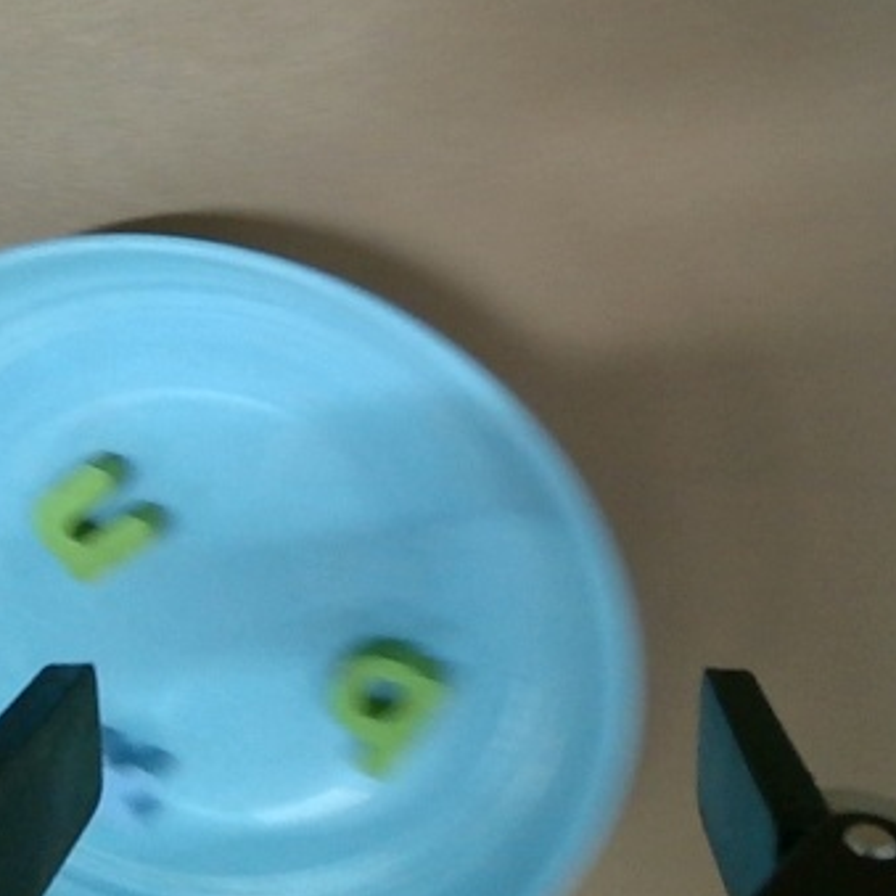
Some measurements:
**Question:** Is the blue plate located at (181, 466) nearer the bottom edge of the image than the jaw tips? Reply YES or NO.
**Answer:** NO

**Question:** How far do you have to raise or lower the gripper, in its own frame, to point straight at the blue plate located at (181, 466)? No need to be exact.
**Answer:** Up by 1 inch

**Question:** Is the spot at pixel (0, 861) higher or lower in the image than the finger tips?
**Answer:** Lower

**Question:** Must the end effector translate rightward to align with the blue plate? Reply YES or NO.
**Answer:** NO

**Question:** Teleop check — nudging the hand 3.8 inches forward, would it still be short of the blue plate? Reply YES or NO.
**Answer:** NO

